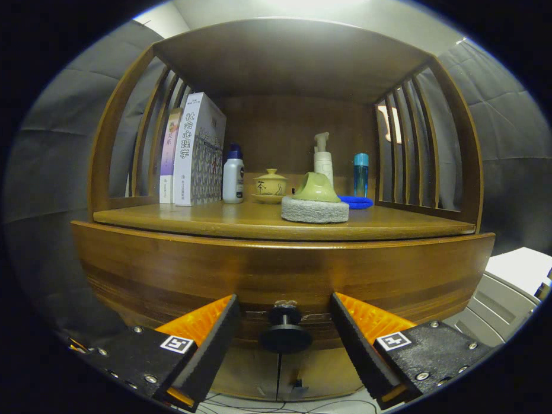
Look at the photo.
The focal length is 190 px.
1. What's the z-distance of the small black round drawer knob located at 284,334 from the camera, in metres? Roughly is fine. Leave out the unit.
0.10
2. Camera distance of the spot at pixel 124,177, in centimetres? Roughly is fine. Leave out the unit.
65
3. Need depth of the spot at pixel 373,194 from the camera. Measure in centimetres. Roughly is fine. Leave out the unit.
51
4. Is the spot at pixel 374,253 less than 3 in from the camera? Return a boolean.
false
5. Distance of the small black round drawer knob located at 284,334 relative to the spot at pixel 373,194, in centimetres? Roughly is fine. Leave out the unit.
51
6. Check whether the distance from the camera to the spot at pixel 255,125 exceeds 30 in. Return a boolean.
false
